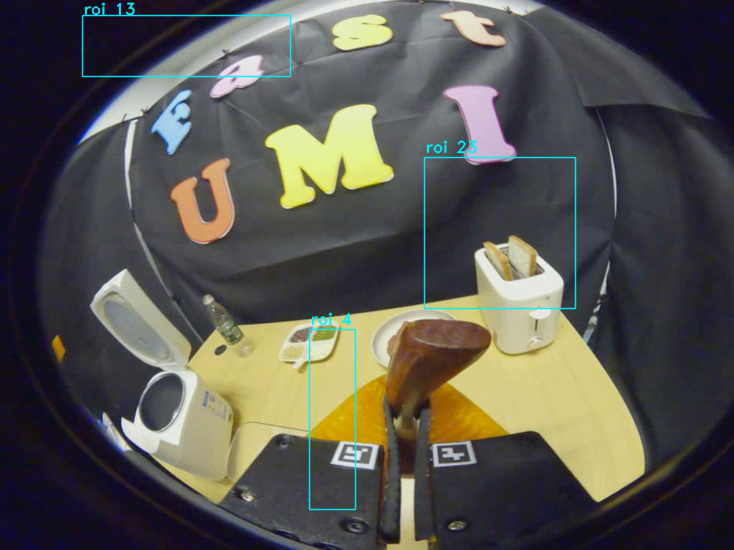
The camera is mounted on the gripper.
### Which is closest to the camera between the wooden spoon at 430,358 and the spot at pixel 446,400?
The wooden spoon at 430,358

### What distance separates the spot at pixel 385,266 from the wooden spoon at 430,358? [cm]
About 69.1 centimeters

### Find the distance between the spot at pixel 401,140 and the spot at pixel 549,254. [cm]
About 63.0 centimeters

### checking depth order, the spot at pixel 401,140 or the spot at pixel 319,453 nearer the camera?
The spot at pixel 319,453

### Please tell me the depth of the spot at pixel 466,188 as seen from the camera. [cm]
About 62.8 centimeters

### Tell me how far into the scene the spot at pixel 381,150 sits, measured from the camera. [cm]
About 63.7 centimeters

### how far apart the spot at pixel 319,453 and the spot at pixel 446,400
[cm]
About 6.9 centimeters

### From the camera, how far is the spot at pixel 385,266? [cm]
About 76.1 centimeters

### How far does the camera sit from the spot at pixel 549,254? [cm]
About 65.4 centimeters

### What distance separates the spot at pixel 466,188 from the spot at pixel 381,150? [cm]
About 28.0 centimeters

